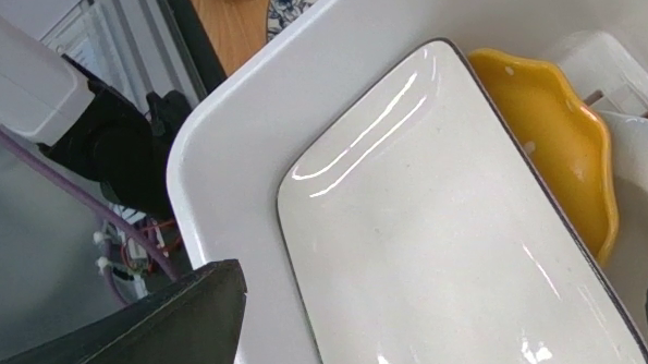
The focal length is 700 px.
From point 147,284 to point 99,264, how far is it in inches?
2.27

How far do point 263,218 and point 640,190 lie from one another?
0.220 metres

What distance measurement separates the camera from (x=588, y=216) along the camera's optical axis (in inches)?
13.29

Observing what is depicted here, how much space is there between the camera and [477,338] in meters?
0.321

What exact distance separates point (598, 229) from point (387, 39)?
0.549 ft

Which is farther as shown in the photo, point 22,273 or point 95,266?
point 22,273

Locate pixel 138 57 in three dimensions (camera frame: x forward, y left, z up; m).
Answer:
(0.755, 0.182, 0.126)

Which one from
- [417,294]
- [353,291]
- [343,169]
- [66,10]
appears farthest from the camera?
[66,10]

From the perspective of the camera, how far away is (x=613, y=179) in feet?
1.146

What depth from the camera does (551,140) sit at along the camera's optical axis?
36.9 cm

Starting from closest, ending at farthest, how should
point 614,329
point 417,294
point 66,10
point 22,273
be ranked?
point 614,329 < point 417,294 < point 22,273 < point 66,10

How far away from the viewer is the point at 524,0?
420 mm

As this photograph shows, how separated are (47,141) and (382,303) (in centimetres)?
27.5

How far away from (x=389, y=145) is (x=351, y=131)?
0.111 feet

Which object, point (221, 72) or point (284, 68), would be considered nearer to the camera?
point (284, 68)

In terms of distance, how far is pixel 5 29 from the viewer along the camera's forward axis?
47.3 cm

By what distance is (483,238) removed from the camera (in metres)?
0.337

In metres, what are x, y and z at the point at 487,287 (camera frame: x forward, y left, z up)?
(0.326, -0.078, -0.050)

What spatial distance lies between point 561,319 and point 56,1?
72.1cm

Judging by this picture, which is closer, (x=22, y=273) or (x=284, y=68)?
(x=284, y=68)

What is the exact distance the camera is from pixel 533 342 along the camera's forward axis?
29.8 centimetres

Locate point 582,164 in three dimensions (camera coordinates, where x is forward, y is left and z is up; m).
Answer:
(0.350, -0.135, 0.009)

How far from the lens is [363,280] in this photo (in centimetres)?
38.4
